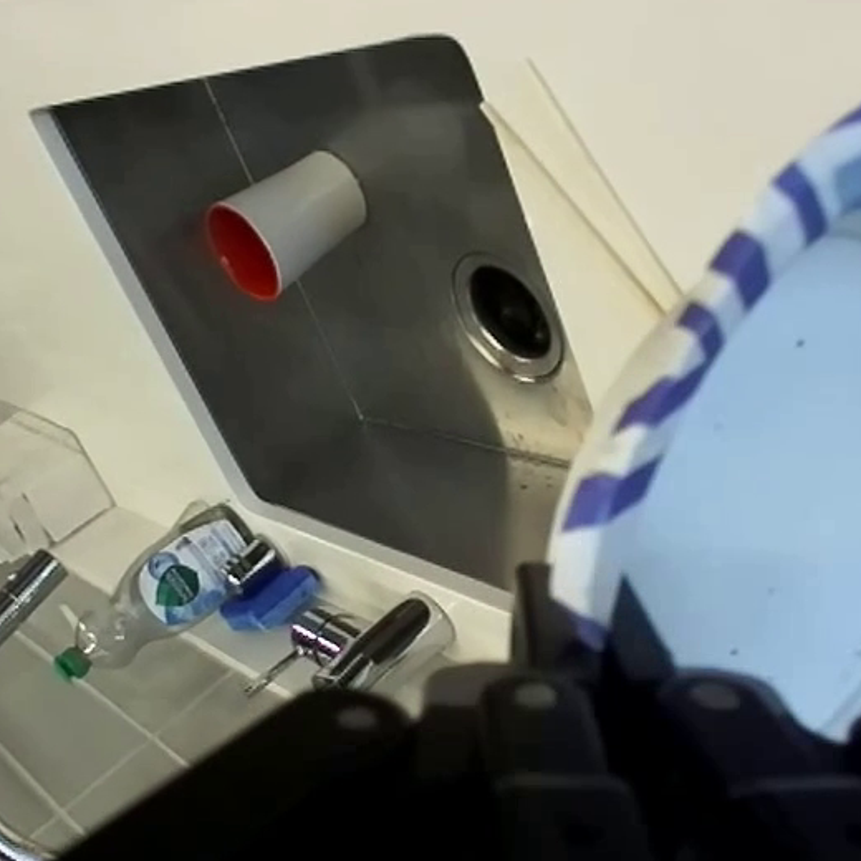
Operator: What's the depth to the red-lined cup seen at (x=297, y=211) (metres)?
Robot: 0.98
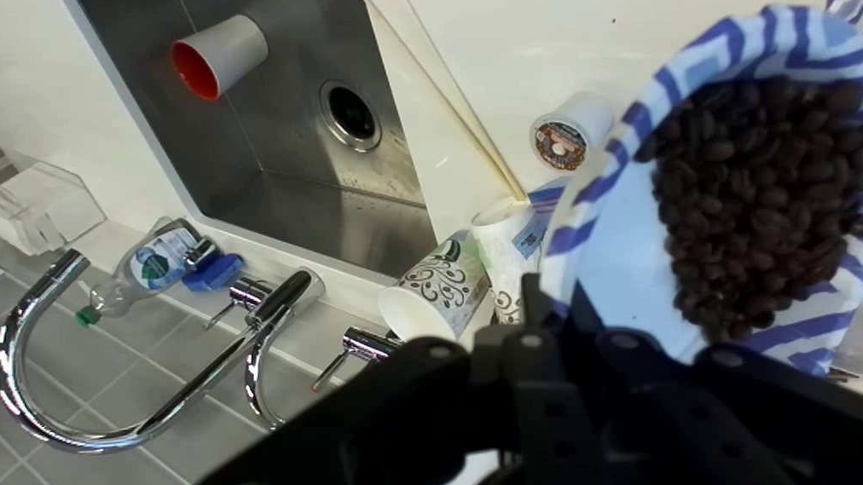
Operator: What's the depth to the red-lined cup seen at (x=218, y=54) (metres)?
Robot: 0.87
